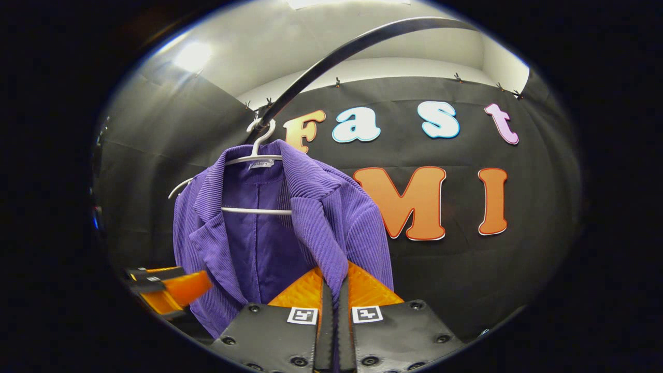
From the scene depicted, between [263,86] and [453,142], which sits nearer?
[453,142]

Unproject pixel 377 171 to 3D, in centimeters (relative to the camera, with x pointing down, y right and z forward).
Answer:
(-9.0, 18.6, 67.2)

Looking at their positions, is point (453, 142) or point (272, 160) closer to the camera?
point (272, 160)

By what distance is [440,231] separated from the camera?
0.525 m

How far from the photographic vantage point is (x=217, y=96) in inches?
32.40

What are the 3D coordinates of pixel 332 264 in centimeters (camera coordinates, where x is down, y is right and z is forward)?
(6.2, 0.0, 11.1)

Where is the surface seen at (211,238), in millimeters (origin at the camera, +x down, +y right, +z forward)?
(89, -200, 208)

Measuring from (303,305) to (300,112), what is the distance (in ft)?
3.596

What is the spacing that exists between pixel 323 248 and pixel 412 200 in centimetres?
57.0

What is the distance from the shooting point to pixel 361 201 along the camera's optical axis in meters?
0.206

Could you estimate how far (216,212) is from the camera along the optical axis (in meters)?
0.225

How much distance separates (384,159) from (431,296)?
2.332ft

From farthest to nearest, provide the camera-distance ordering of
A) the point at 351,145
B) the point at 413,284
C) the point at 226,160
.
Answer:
the point at 351,145
the point at 413,284
the point at 226,160

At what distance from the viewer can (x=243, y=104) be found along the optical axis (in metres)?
1.048

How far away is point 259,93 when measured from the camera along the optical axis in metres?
1.823

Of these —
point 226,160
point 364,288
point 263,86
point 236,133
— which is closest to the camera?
point 364,288

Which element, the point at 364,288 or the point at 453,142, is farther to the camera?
the point at 453,142

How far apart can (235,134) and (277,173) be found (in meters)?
1.045

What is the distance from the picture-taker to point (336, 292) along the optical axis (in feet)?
0.295

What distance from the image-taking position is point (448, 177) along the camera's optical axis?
546 mm

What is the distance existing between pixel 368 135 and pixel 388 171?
0.223 m

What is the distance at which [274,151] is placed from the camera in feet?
0.893

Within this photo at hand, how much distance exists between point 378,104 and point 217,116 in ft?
3.491
